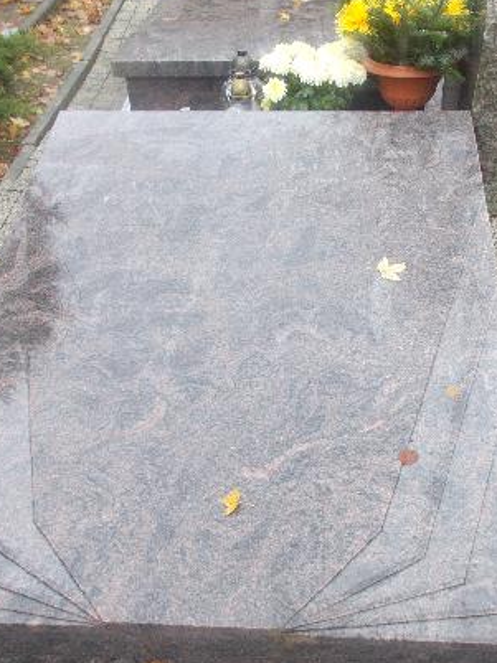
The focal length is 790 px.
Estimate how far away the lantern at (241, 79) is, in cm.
254.8
